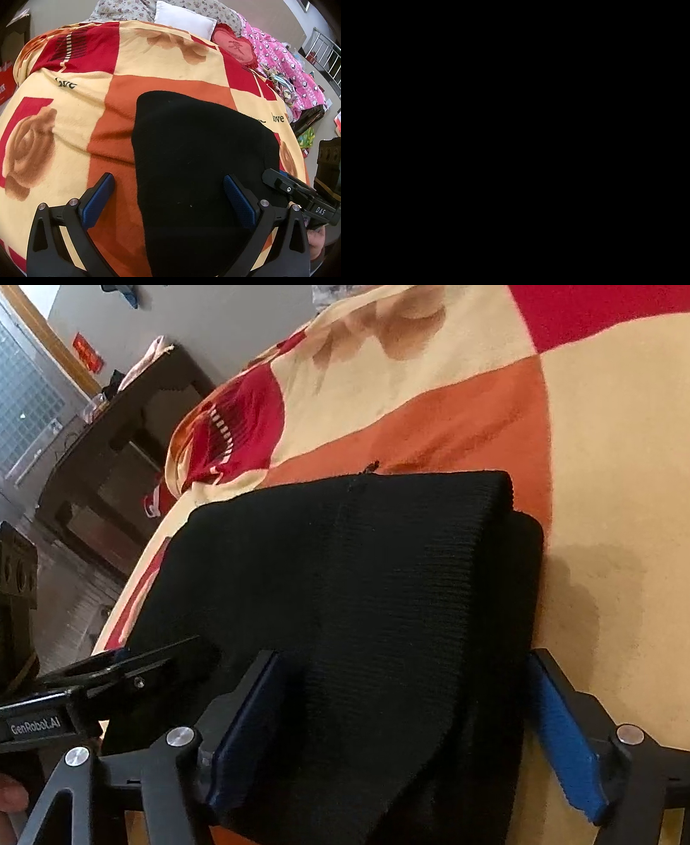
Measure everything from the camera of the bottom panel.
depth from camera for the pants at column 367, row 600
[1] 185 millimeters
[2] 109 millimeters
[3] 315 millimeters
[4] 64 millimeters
2

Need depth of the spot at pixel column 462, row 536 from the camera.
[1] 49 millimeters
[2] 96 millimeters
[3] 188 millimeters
2

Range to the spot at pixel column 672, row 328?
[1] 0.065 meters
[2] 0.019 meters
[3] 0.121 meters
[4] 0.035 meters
3

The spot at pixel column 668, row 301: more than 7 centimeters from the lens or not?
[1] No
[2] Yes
2

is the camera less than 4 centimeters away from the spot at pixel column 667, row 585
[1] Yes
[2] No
2

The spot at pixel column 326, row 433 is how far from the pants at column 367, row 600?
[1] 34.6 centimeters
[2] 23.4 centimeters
2

